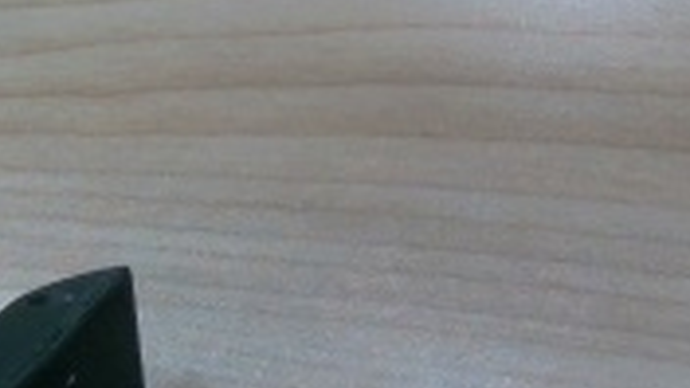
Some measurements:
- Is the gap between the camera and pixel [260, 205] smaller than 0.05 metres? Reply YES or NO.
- NO
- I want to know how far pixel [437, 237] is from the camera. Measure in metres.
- 0.115 metres or so.
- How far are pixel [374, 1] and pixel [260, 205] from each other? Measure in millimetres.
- I'd say 41 millimetres.
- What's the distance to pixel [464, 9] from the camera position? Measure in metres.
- About 0.137 metres.
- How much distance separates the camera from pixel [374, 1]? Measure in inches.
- Estimated at 5.5 inches.
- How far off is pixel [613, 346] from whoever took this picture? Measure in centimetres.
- That's 10.4 centimetres.
